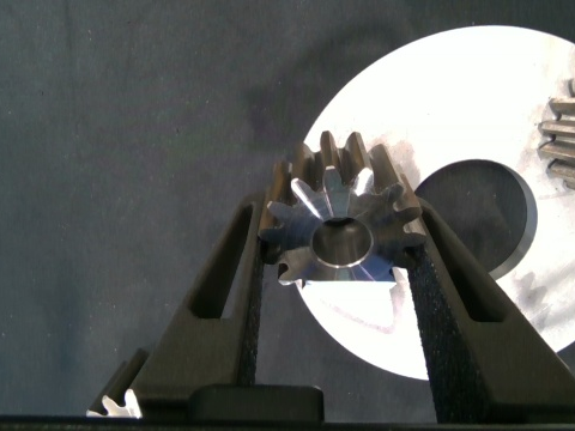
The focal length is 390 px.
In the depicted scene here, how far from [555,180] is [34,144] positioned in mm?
198

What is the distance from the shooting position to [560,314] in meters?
0.155

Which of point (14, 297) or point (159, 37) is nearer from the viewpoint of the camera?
point (159, 37)

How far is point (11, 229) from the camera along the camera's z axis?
163 millimetres

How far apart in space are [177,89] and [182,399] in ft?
0.372

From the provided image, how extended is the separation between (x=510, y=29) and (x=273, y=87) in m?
0.082

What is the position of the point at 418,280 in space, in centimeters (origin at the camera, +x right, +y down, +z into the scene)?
(3.4, 1.7, 10.0)

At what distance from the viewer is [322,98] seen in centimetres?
14.1

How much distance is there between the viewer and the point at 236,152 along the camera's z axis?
14.9 cm

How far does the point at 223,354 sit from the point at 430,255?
2.10 inches

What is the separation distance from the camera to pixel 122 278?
16.6 centimetres

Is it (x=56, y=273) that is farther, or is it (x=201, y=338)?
(x=56, y=273)

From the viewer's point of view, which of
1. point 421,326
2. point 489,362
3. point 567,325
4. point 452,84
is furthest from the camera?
point 567,325

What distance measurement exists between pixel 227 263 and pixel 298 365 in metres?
0.101

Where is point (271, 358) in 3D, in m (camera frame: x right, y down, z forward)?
(-0.007, 0.064, 0.174)

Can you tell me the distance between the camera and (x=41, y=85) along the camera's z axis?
14.7cm

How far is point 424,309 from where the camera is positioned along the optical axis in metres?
0.095

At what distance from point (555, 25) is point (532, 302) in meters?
0.104

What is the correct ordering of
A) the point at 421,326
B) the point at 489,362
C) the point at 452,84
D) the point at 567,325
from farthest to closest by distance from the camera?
the point at 567,325 → the point at 452,84 → the point at 421,326 → the point at 489,362

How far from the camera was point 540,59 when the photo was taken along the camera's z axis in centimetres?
12.7

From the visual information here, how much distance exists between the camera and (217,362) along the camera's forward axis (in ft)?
0.227

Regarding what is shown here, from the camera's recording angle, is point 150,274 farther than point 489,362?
Yes

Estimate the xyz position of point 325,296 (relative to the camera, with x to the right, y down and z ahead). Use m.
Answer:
(0.015, 0.032, 0.155)
